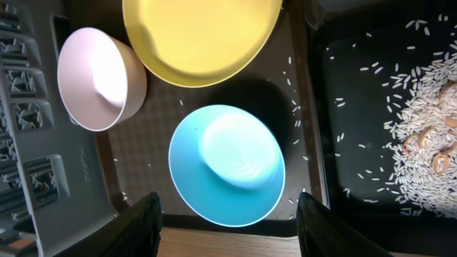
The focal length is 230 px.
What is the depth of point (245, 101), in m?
0.247
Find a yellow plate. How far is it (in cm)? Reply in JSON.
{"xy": [198, 38], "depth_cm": 25.6}
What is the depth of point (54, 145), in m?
0.296
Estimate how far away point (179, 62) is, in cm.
26.9
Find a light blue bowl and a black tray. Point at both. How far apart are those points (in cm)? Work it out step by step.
Light blue bowl: at (233, 197), depth ≈ 25.5 cm
Black tray: at (423, 235), depth ≈ 19.5 cm
Offset across the image ≈ 15.9 cm
Depth offset = 25.5 - 19.5 = 6.0 cm
Total distance = √(offset across the image² + depth offset²) = √(15.9² + 6.0²) = 17.0 cm
